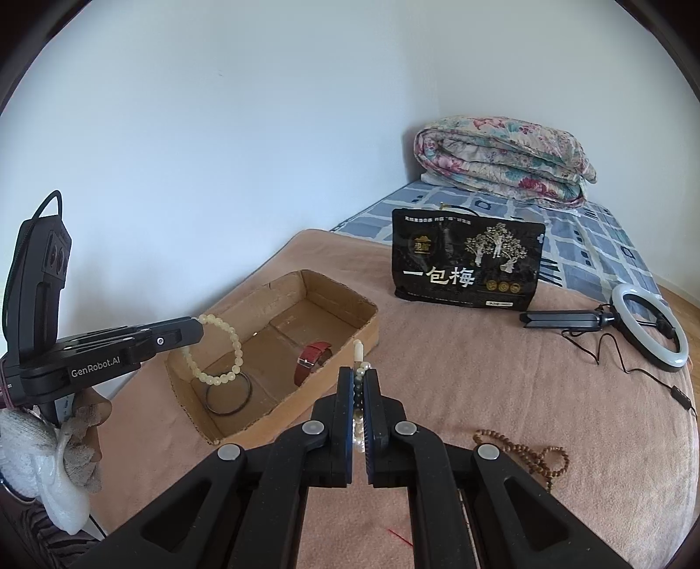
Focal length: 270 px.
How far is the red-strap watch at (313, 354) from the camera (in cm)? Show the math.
True span: about 5.3 cm
Endpoints: (294, 373), (327, 342)
Span in the image = sqrt((327 - 294)^2 + (373 - 342)^2) = 45 px
Distance from the camera = focal length * true span / span in the image = 270 * 5.3 / 45 = 31.8 cm
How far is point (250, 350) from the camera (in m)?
0.375
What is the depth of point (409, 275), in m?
0.412
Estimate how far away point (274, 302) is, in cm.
41.7
